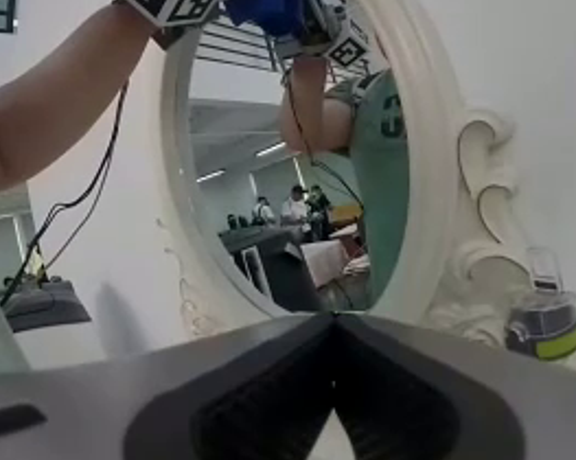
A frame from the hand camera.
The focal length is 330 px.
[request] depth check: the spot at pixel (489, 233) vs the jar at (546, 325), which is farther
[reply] the spot at pixel (489, 233)
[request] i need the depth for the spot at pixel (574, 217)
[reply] approx. 24.8 cm
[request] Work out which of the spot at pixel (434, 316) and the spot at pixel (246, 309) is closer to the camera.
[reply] the spot at pixel (434, 316)
